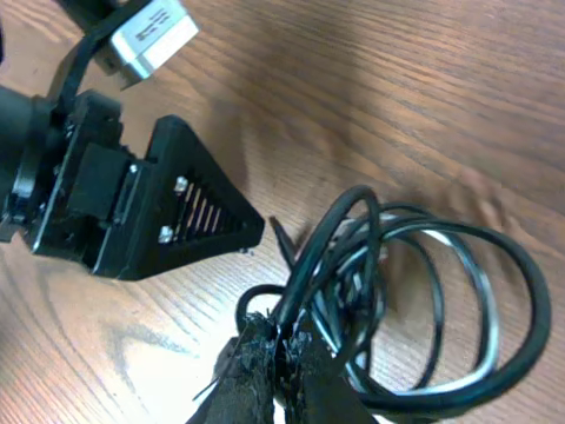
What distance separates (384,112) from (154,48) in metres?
0.175

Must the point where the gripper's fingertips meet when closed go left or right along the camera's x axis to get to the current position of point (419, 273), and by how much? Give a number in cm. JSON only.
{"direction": "right", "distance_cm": 9.5}

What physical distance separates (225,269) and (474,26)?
258 millimetres

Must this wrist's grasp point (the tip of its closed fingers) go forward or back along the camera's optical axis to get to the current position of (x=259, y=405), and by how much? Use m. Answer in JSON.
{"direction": "back", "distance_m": 0.033}

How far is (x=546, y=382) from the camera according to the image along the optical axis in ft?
0.741

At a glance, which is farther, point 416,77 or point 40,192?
point 416,77

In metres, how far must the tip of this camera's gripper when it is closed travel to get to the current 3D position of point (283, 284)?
0.193

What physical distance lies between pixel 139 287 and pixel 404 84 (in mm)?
272

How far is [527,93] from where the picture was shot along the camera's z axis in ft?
0.841

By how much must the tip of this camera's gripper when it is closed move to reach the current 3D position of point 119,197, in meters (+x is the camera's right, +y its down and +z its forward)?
(-0.059, -0.040, 0.048)

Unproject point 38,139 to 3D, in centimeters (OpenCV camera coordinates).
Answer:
(-9.6, -2.9, 14.7)

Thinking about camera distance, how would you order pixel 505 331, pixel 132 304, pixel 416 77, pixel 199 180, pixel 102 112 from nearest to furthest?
pixel 102 112, pixel 199 180, pixel 505 331, pixel 416 77, pixel 132 304

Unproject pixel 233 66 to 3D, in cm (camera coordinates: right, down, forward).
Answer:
(-4.4, -12.9, 33.7)

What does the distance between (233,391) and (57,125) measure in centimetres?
14.2

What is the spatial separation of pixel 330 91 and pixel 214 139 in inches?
4.14

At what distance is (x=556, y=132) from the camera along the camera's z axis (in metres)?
0.247

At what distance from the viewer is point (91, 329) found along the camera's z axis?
1.106 feet

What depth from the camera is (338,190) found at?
11.30 inches

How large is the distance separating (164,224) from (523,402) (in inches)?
9.09

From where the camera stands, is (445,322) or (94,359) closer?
(445,322)

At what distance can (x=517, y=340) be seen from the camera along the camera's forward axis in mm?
234

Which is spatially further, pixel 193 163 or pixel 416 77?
pixel 416 77

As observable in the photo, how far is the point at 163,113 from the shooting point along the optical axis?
0.352 meters

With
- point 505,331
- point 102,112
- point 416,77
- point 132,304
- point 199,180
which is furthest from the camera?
point 132,304

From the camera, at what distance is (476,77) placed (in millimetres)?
269

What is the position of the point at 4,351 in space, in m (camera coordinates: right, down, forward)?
(-0.275, 0.138, 0.367)

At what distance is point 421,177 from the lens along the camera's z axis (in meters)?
0.269
